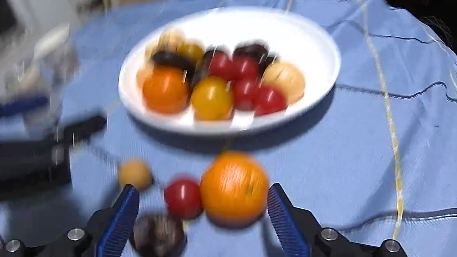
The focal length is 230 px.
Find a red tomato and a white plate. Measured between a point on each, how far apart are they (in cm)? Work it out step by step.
Red tomato: pixel (182, 194), depth ~ 15.5 cm
White plate: pixel (300, 43), depth ~ 27.4 cm
Gap across the image ~ 21.1 cm
Depth gap = 27.4 - 15.5 = 11.9 cm
Distance = sqrt(gap across the image**2 + depth gap**2) = sqrt(21.1**2 + 11.9**2) = 24.2 cm
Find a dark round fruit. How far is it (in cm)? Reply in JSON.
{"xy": [156, 237], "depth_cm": 14.1}
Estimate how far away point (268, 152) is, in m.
0.195
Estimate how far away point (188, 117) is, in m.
0.229
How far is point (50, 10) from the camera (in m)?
1.078
